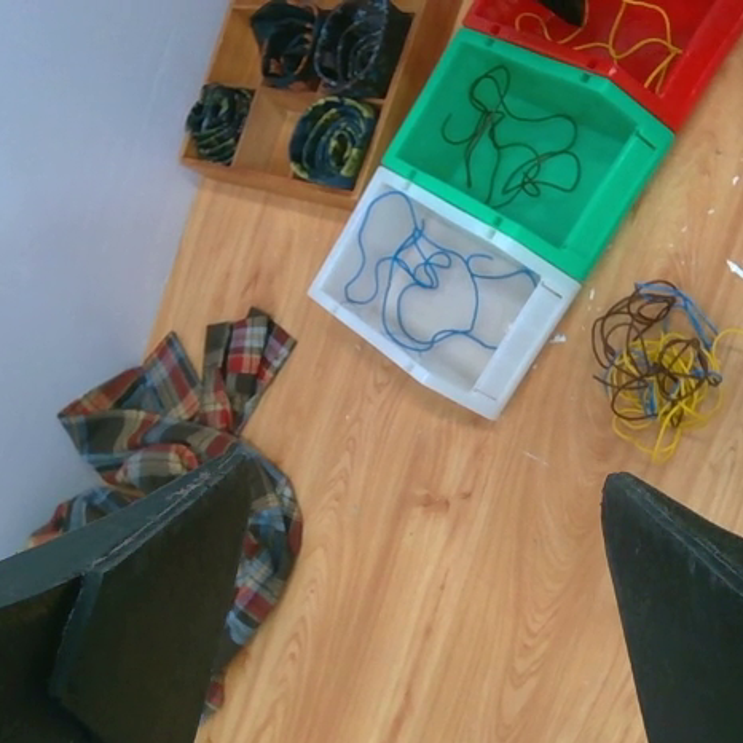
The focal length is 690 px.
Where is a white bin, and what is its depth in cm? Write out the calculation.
Location: (421, 259)
Opposite edges: (340, 239), (537, 351)
Apparent size = √((537 − 340)² + (351 − 239)²) = 227 px
Actual size ≈ 18.4 cm
Depth = focal length × actual size ÷ apparent size = 690 × 18.4 ÷ 227 = 55.9 cm
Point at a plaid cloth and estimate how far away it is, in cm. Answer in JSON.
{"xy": [158, 421], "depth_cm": 71.7}
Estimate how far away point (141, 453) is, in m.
0.691
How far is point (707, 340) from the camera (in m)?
0.475
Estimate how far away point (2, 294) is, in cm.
64.8
